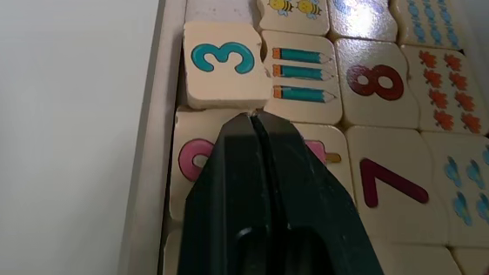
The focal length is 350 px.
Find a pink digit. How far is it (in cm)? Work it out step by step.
Position in the image: (196, 147)
Edge pixels: (183, 174), (202, 139)
Size in pixels = √((202 − 183)² + (174 − 139)²) = 40 px
Real size ≈ 1.2 cm
Depth = focal length × real size ÷ size in pixels = 350 × 1.2 ÷ 40 = 10.5 cm
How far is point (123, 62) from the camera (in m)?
0.119
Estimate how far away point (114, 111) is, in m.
0.110
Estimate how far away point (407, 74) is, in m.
0.130
